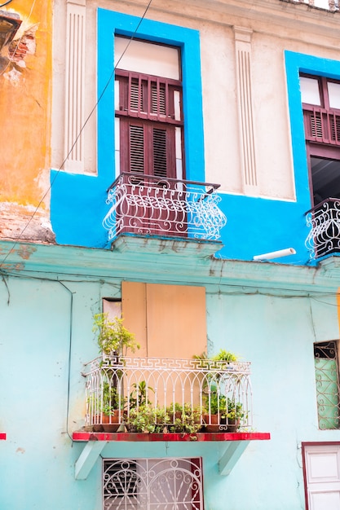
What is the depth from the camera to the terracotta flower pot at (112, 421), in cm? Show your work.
Opposite edges: (114, 410), (114, 432)
Physical size across the view ≈ 25.7 cm
Size in pixels = 432 - 410 = 22 px
Focal length ≈ 700 px
Depth = focal length × physical size / size in pixels = 700 × 25.7 / 22 = 817.7 cm
